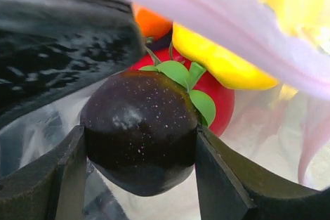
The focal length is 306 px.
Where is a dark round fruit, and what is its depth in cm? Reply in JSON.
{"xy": [140, 130], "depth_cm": 12.4}
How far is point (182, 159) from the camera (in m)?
0.130
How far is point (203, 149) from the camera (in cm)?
11.3
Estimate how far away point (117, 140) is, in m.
0.125
